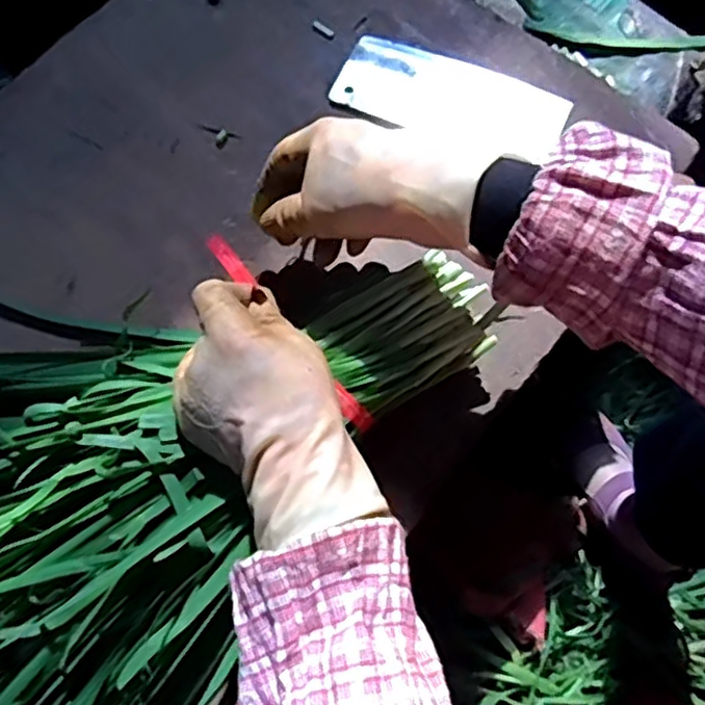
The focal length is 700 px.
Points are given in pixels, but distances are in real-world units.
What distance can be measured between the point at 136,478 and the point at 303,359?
132 mm

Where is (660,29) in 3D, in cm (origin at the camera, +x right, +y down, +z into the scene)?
(24.2, -25.4, 55.4)

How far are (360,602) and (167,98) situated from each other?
15.91 inches

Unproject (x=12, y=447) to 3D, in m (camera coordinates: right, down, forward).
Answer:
(-0.210, 0.059, 0.436)

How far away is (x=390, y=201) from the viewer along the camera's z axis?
35.8 centimetres

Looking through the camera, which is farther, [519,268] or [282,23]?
[282,23]

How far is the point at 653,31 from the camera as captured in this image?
0.55 meters

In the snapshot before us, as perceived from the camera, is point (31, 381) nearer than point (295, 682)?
No

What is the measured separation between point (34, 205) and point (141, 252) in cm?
9.3

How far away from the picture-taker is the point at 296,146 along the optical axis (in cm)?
40.3

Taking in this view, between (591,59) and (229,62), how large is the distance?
281 millimetres

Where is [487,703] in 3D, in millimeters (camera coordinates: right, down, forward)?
(128, 334, 670)

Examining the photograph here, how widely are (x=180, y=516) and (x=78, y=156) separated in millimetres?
291

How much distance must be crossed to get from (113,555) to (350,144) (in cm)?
27.0

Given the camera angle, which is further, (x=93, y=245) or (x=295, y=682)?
(x=93, y=245)

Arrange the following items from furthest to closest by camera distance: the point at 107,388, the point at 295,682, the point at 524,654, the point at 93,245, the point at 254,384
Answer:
the point at 524,654 → the point at 93,245 → the point at 107,388 → the point at 254,384 → the point at 295,682

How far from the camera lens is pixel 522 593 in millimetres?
687

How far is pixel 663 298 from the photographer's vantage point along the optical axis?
30.8 centimetres

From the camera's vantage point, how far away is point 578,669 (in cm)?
69.0

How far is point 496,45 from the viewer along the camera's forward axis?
0.55 meters

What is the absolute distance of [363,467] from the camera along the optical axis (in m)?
0.38

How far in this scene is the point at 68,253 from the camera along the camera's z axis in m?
0.51

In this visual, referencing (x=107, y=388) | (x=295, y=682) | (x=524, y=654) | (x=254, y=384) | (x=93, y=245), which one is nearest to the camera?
(x=295, y=682)
